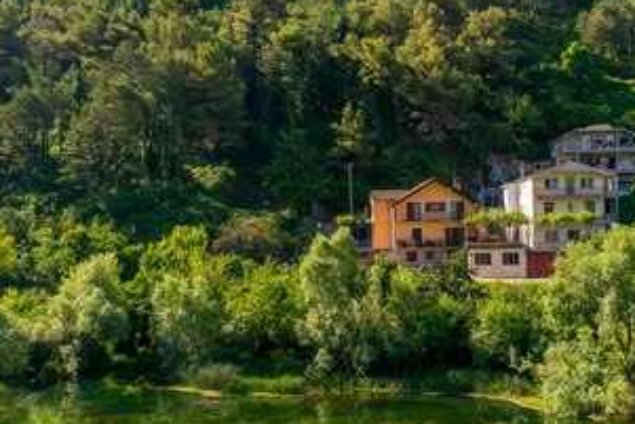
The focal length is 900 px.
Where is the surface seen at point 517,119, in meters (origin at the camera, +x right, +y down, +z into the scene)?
(16.09, -7.46, 71.16)

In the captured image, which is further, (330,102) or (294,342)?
(330,102)

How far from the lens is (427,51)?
2722 inches

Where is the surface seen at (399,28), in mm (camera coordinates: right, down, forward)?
(7014, -15628, 75766)

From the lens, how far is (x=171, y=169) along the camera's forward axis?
227 feet

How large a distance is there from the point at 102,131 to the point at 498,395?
38501 millimetres

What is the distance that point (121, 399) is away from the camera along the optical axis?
42.3m

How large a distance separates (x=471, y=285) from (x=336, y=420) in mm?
12239

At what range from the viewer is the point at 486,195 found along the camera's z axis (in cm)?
6572

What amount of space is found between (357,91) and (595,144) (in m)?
19.3

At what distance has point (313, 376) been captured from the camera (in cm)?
4261

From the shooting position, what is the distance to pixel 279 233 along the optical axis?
57.3m

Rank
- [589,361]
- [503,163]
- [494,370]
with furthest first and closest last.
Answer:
[503,163] > [494,370] > [589,361]

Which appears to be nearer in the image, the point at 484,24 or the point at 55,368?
the point at 55,368

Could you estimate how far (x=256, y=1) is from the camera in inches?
3106

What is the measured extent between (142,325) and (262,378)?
7455 millimetres

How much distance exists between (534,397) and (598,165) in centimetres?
3162

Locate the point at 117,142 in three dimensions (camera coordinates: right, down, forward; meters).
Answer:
(-15.04, -5.29, 68.74)

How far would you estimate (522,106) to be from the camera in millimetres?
71229

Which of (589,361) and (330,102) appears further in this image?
(330,102)

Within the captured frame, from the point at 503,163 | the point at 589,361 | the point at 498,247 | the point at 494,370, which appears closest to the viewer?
the point at 589,361

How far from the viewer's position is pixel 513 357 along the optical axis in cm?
3929

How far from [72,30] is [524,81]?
3947 cm
